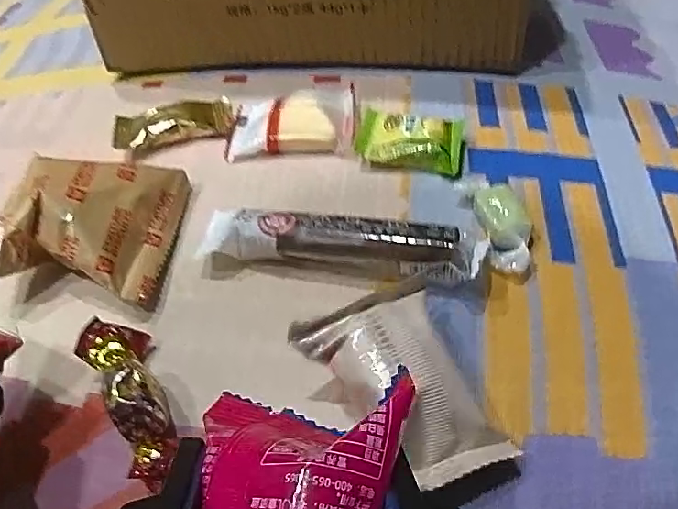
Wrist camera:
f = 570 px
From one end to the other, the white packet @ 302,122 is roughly 5.8 cm.
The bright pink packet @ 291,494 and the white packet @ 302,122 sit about 18.7 cm from each other.
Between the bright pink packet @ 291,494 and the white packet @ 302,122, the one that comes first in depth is the bright pink packet.
